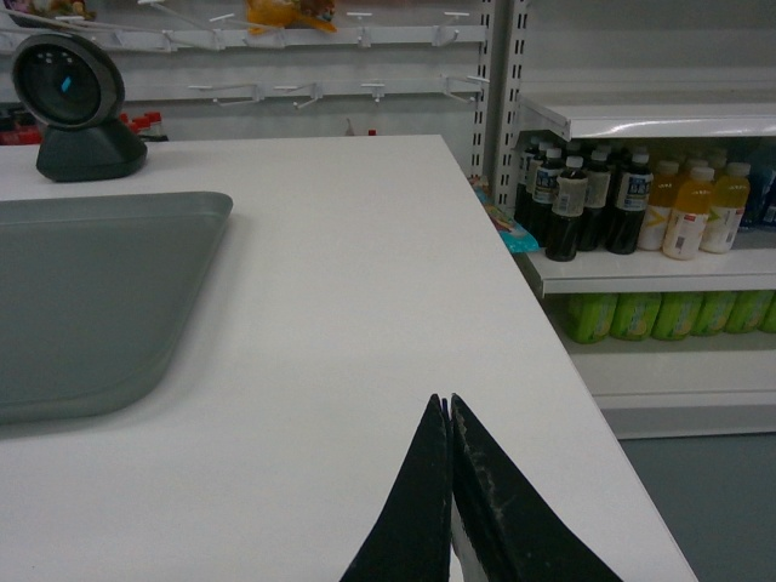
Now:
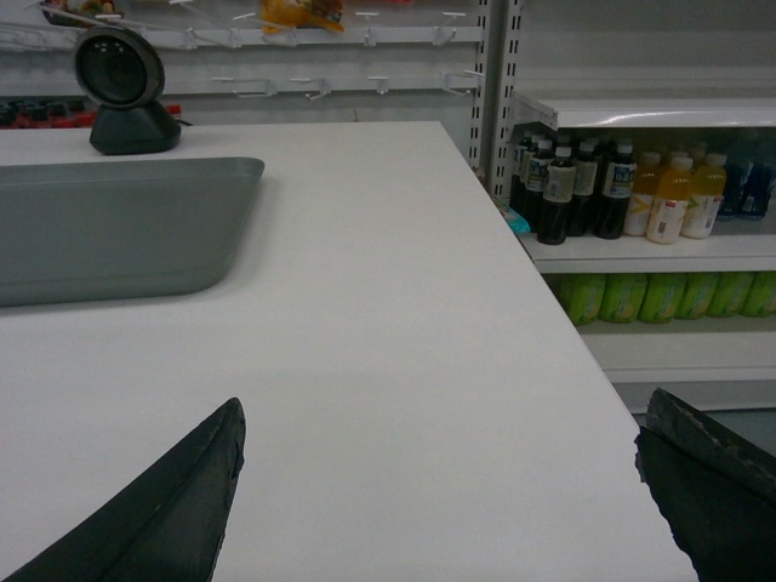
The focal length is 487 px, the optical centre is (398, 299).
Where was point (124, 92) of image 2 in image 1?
[75, 109]
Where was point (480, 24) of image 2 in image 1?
[484, 23]
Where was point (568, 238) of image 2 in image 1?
[578, 253]
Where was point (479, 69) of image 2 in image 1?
[482, 72]
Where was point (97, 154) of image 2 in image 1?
[45, 182]
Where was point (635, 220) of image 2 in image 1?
[651, 233]
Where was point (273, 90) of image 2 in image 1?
[260, 95]
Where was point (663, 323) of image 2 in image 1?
[678, 340]
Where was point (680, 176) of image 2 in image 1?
[700, 187]
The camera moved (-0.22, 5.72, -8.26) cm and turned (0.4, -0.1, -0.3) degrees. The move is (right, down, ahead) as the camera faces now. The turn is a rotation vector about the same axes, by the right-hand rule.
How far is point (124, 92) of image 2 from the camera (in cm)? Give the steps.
Match in image 1: (75, 109)
Lens distortion: small
With the camera's turn undone = (75, 109) rotated by (-0.4, 0.1, 0.3) degrees = (78, 111)
Shift in x = 78 - 124 = -46 px
Pixels from centre = 78 - 398 = -320 px
Depth = (focal length * move right - pixels from centre * move ahead) / shift = (487 * (-0.22) - (-320) * (-8.26)) / (-46) = (-107.14 - 2643.2) / (-46) = -2750.34 / (-46) = 59.8 cm
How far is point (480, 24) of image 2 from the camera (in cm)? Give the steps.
Match in image 1: (484, 23)
Lens distortion: small
With the camera's turn undone = (484, 23) rotated by (-0.4, 0.1, 0.3) degrees = (486, 28)
Shift in x = 486 - 480 = 6 px, too small to triangulate
Estimated depth: about 122.4 cm
